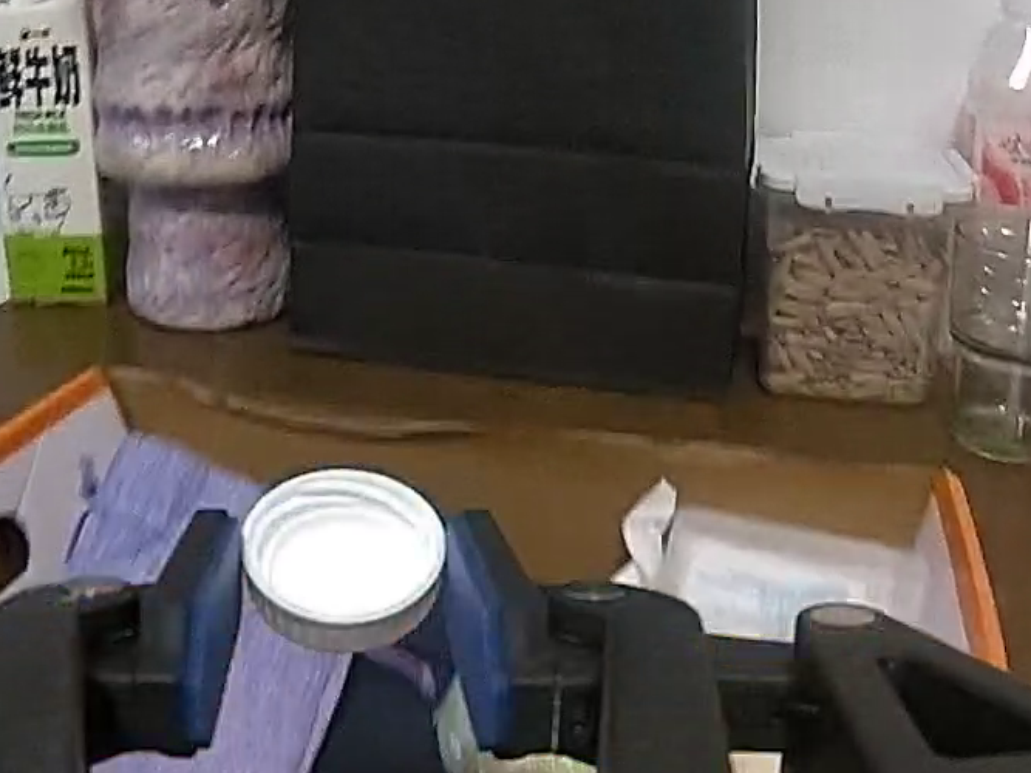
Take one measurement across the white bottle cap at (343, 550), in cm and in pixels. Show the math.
Physical span ≈ 2.4 cm
Endpoints: (343, 469), (343, 651)
Span in the image = 651 − 469 = 182 px
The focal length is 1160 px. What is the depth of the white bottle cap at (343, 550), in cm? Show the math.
Depth = focal length × physical span ÷ span in the image = 1160 × 2.4 ÷ 182 = 15.3 cm
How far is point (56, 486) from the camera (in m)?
0.421
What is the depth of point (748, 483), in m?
0.378
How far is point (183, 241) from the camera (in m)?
0.703
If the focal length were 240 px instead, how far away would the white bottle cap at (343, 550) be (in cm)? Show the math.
Depth = focal length × physical span ÷ span in the image = 240 × 2.4 ÷ 182 = 3.2 cm
